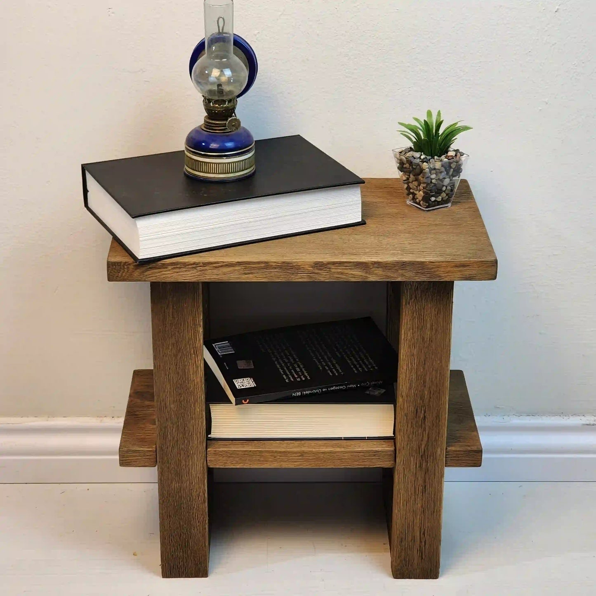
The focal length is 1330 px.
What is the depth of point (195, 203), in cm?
144.1
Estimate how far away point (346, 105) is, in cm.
167.3
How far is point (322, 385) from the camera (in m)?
1.589
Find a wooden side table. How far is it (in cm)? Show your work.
Position in the image: (411, 330)
Edge pixels: (122, 465), (495, 268)
Size in the image = sqrt((495 - 122)^2 + (465 - 268)^2) = 422 px
Actual size ≈ 49.5 cm
Distance from the camera = focal length * actual size / size in the image = 1330 * 49.5 / 422 = 156.0 cm
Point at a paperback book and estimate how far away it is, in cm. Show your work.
Position in the image: (301, 360)
Edge pixels: (210, 367), (396, 354)
Size in the image = sqrt((396 - 210)^2 + (367 - 354)^2) = 186 px
Actual size ≈ 23.0 cm
Distance from the camera = focal length * actual size / size in the image = 1330 * 23.0 / 186 = 164.5 cm
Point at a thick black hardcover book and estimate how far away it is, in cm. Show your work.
Position in the image: (187, 192)
Edge pixels: (84, 189), (363, 180)
Size in the image = sqrt((363 - 84)^2 + (189 - 180)^2) = 279 px
Actual size ≈ 31.7 cm
Distance from the camera = focal length * actual size / size in the image = 1330 * 31.7 / 279 = 151.1 cm
